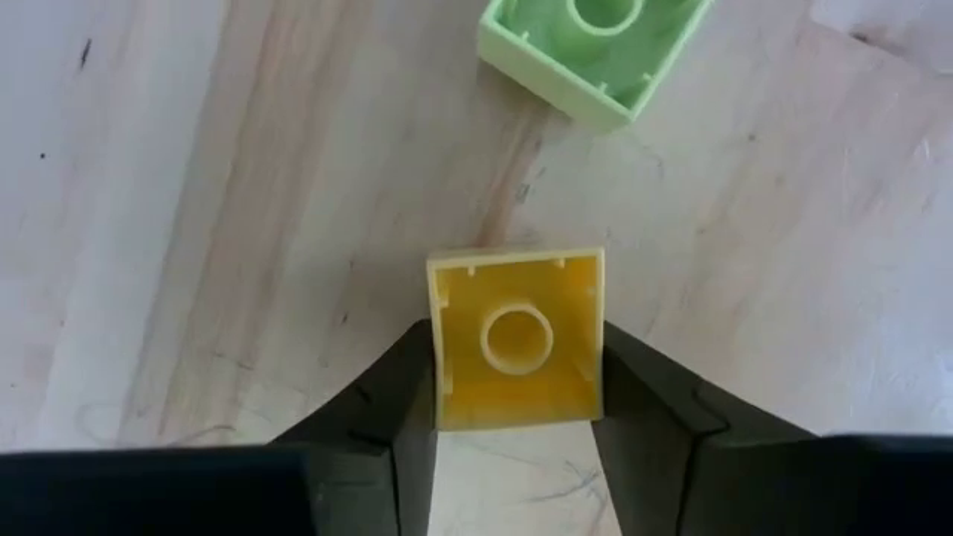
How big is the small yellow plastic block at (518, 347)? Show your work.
Real size ≈ 3.1 cm
Edge pixels: (514, 254), (522, 425)
Apparent size = √((522 - 514)² + (425 - 254)²) = 171 px
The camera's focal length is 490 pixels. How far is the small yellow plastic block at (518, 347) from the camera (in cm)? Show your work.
Depth = focal length · real size / apparent size = 490 · 3.1 / 171 = 8.9 cm
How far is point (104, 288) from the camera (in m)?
0.108
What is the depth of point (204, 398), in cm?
11.1
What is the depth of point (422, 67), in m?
0.104
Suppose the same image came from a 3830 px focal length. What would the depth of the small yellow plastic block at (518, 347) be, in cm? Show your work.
Depth = focal length · real size / apparent size = 3830 · 3.1 / 171 = 69.4 cm
